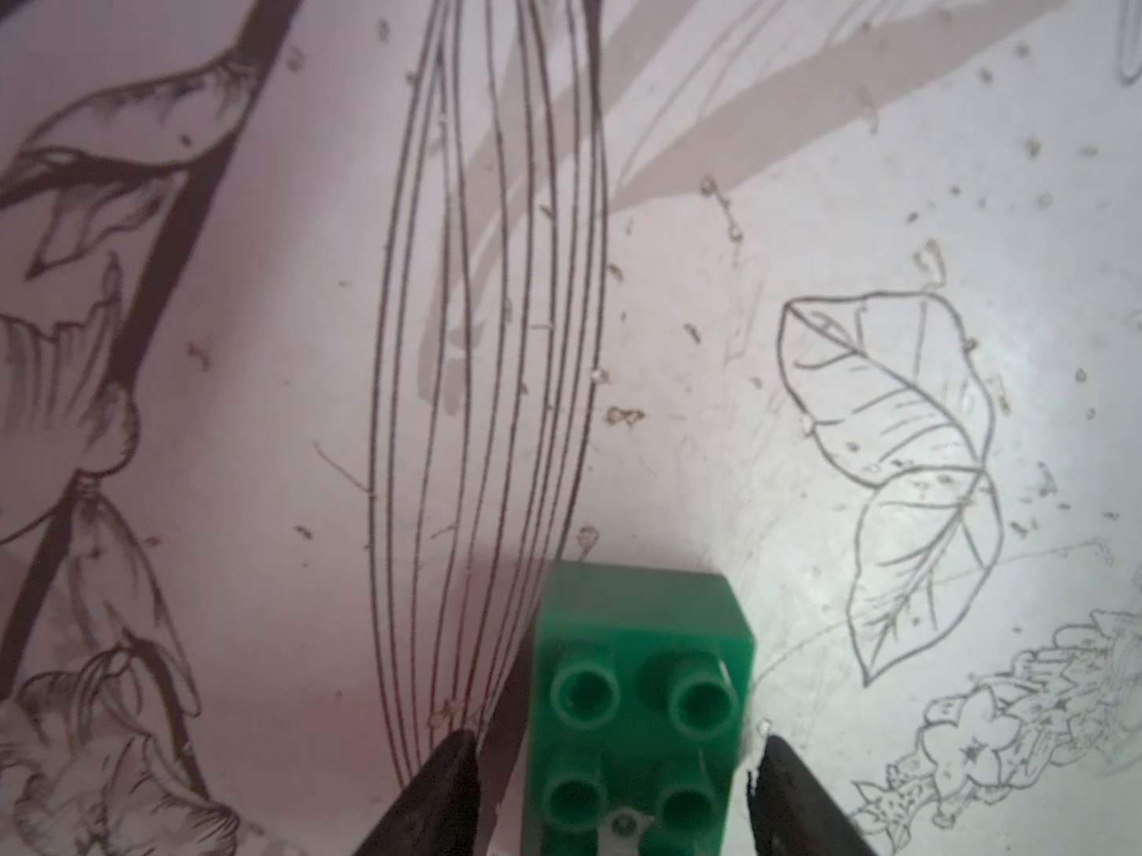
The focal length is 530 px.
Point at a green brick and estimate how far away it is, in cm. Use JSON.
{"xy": [631, 737], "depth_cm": 7.6}
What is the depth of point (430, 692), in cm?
9.8
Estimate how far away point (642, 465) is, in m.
0.089
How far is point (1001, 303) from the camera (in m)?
0.085
